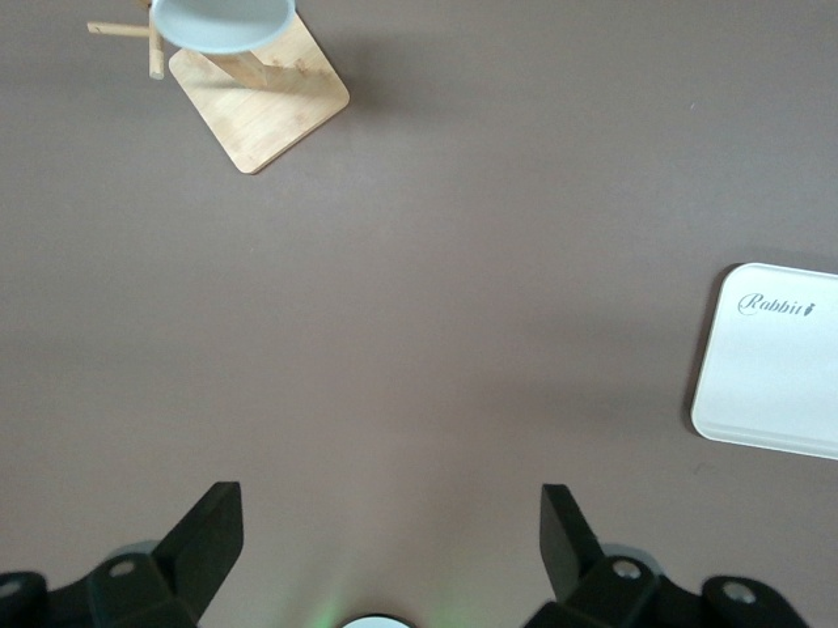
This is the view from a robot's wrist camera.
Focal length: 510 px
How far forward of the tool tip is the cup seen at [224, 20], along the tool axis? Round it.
Around 0.21 metres
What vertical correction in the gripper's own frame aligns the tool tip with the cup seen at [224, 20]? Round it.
0.26 metres up
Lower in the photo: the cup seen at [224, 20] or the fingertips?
The fingertips
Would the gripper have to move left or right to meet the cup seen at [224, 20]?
Left
